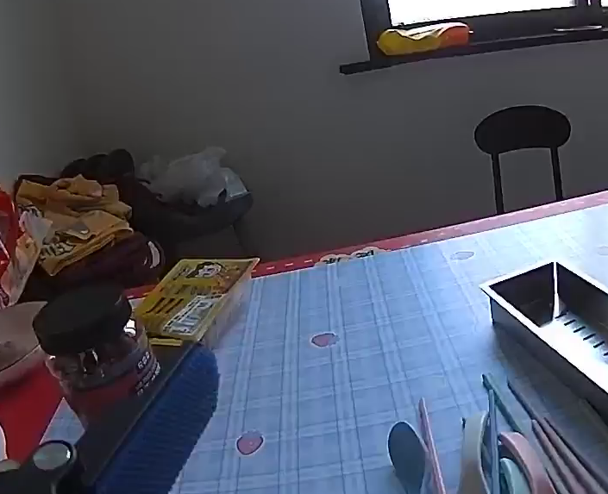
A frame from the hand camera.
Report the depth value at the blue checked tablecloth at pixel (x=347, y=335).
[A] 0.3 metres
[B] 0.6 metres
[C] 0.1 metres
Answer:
[B] 0.6 metres
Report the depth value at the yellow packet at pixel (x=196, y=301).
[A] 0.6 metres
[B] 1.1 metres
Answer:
[A] 0.6 metres
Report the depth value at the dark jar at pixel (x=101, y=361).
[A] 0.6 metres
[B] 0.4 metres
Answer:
[B] 0.4 metres
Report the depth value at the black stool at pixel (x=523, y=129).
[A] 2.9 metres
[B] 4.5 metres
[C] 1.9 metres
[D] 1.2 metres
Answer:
[D] 1.2 metres
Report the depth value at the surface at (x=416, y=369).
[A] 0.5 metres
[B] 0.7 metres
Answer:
[A] 0.5 metres
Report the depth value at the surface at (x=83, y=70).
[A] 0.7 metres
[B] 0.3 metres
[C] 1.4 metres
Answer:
[C] 1.4 metres
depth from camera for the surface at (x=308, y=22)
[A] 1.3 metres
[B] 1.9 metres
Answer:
[A] 1.3 metres
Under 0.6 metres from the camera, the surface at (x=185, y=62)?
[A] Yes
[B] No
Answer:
[B] No
